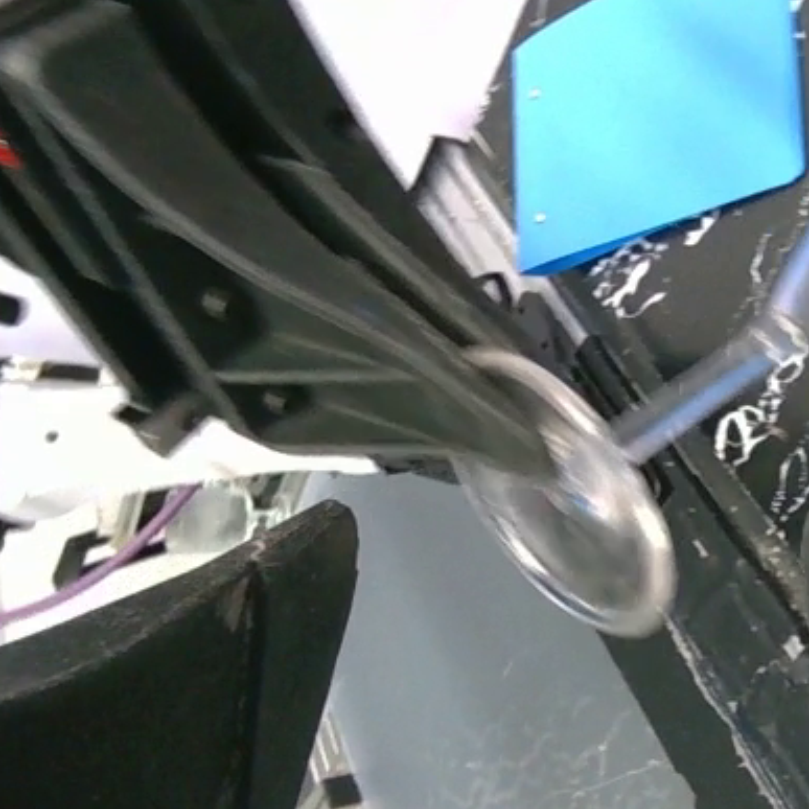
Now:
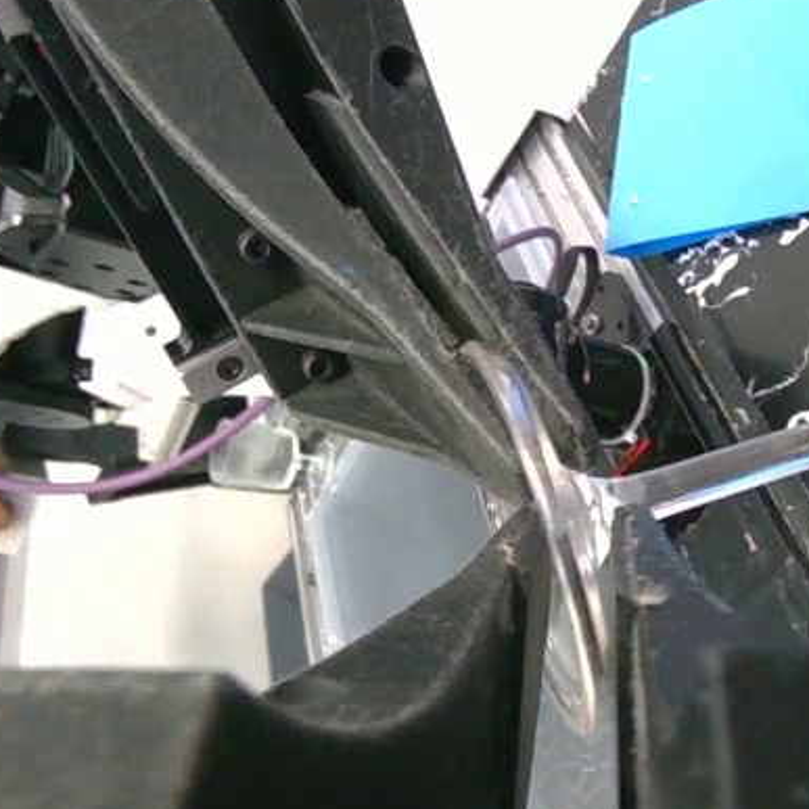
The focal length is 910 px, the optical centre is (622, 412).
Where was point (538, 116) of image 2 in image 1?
[436, 140]
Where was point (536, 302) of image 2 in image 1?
hidden
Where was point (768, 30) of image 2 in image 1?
[645, 30]
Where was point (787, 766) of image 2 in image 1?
on the gripper
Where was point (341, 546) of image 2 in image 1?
hidden
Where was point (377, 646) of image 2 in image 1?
on the gripper
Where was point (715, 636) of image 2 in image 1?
on the gripper
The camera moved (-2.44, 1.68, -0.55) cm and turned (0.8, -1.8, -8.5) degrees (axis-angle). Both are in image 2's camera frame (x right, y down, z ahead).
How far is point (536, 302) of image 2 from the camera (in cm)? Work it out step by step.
Same point in image 1: hidden, so can't triangulate
Depth ≈ 50.5 cm
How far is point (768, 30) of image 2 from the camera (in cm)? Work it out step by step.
Same point in image 1: (645, 30)
Lens distortion: small
Without the rotation = (645, 30) rotated by (-0.8, 1.8, 8.5) degrees = (728, 54)
Parallax in x = 728 - 768 = -40 px
Pixels from centre = 728 - 622 = 106 px
Depth = (focal length * move right - pixels from centre * move ahead) / parallax = (910 * (-2.44) - 106 * (-0.55)) / (-40) = (-2220.4 - (-58.3)) / (-40) = -2162.1 / (-40) = 54.1 cm
